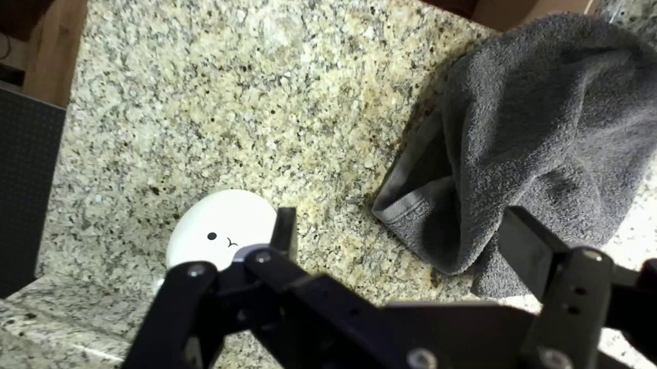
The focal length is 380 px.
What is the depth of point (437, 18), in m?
0.43
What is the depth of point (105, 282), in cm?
51.1
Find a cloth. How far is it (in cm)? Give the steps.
Pixel: (544, 133)
Edge pixels: (457, 274), (611, 23)
Size in pixels = √((611 - 457)² + (274 - 23)²) = 294 px
True size ≈ 30.9 cm
Distance from the camera = focal length × true size / size in pixels = 380 × 30.9 / 294 = 39.9 cm
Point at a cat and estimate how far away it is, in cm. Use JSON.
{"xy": [226, 218], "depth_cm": 38.1}
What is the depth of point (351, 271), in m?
0.50
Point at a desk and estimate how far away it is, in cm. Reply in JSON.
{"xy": [256, 113], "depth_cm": 45.7}
